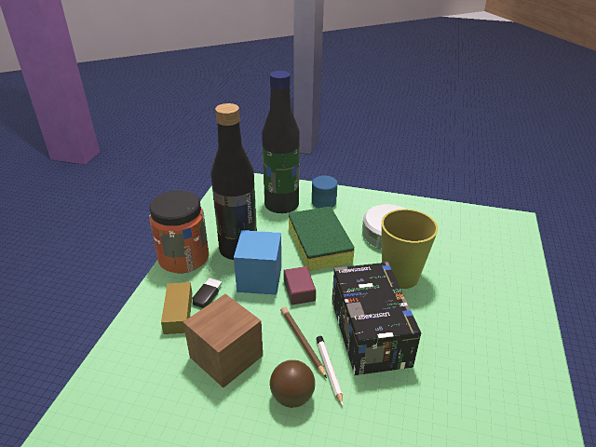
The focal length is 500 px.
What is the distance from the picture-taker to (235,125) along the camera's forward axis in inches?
25.48

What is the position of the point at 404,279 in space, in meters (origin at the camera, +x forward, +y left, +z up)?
(0.698, -0.148, -0.078)

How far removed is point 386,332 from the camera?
0.56 meters

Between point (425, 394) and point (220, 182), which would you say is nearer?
point (425, 394)

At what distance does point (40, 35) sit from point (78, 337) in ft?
4.23

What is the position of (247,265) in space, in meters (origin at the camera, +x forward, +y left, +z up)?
(0.673, 0.068, -0.057)

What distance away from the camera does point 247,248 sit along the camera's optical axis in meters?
0.68

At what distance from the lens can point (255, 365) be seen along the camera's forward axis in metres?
0.60

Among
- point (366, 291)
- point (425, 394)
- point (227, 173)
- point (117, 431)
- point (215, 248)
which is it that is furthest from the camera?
point (215, 248)

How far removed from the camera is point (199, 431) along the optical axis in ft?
1.76

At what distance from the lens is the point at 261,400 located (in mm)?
566

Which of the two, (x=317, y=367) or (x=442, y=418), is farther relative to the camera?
(x=317, y=367)

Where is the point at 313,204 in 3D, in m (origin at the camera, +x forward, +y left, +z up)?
(0.872, -0.027, 0.033)

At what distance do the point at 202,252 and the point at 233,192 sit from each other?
0.11 m

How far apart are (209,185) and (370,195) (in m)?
1.49

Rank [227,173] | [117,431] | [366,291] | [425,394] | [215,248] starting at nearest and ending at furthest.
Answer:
1. [117,431]
2. [425,394]
3. [366,291]
4. [227,173]
5. [215,248]

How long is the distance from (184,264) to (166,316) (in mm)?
100

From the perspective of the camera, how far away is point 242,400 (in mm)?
566

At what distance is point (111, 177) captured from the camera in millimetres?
2345

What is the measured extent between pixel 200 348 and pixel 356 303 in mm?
189

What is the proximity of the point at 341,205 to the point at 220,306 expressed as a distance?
0.35 m

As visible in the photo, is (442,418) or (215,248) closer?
(442,418)

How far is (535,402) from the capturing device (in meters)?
0.57
